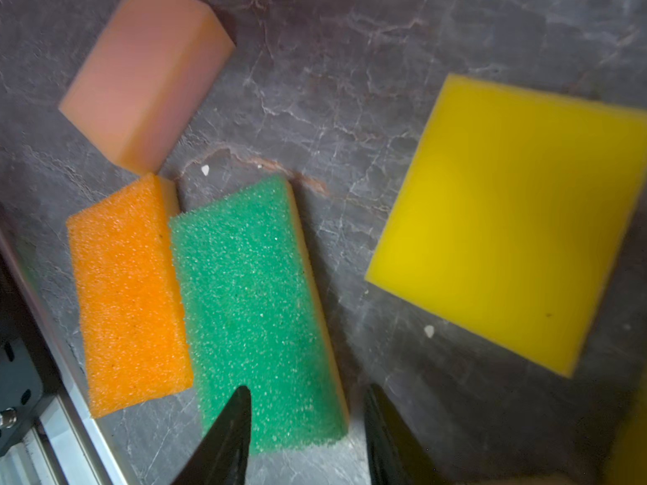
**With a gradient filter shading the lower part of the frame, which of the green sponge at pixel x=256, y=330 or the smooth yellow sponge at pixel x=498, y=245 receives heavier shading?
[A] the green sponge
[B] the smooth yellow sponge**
[A] the green sponge

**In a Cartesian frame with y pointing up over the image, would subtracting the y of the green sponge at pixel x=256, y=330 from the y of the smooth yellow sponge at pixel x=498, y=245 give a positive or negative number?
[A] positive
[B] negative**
[A] positive

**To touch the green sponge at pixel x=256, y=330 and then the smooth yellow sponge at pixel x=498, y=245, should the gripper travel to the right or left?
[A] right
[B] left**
[A] right

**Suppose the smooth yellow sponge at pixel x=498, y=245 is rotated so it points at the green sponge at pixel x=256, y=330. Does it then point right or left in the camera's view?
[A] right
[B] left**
[B] left

